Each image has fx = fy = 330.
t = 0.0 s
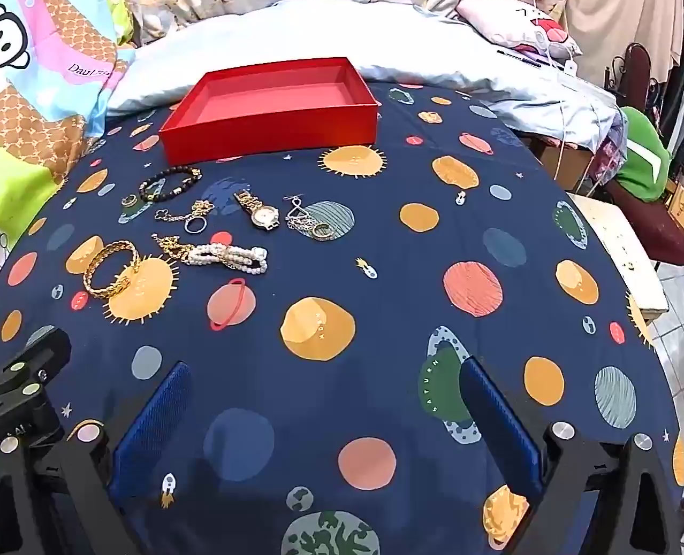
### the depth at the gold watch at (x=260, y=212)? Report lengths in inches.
10 in

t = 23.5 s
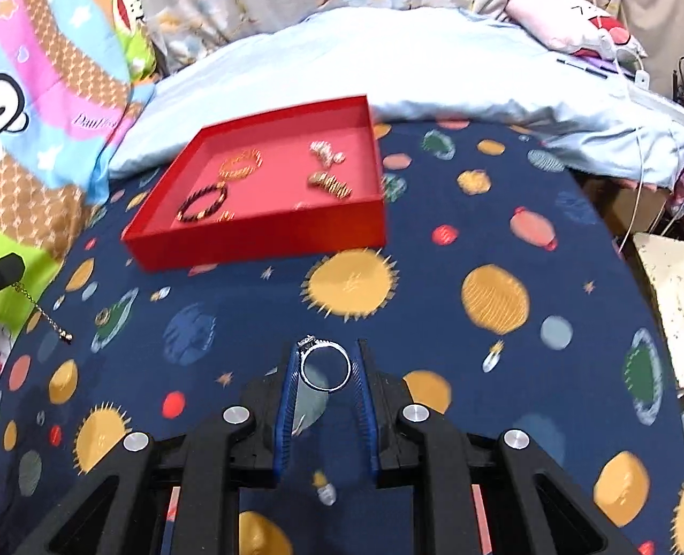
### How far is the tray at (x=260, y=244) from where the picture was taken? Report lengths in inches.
10 in

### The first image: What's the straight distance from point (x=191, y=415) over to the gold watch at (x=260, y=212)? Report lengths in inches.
7 in

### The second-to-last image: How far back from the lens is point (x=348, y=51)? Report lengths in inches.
21 in

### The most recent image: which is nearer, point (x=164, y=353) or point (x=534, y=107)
Point (x=164, y=353)

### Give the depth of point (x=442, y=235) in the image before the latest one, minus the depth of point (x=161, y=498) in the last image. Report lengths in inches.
8 in

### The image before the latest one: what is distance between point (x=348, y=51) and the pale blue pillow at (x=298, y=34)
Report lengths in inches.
10 in

